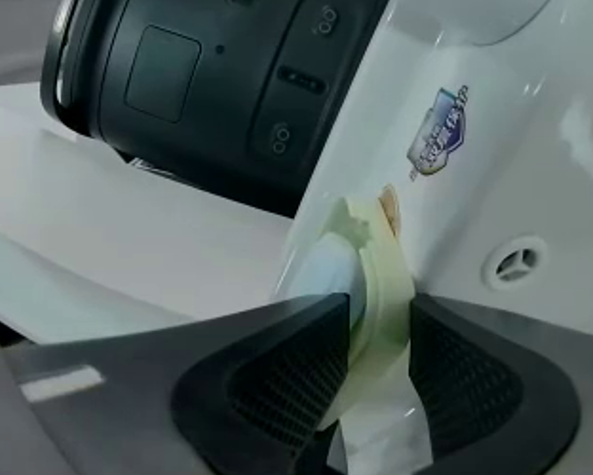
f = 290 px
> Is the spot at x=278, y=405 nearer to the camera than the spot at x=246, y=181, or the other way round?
spot at x=278, y=405
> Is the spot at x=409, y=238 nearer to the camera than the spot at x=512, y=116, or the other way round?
spot at x=512, y=116
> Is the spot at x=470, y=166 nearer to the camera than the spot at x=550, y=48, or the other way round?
spot at x=550, y=48
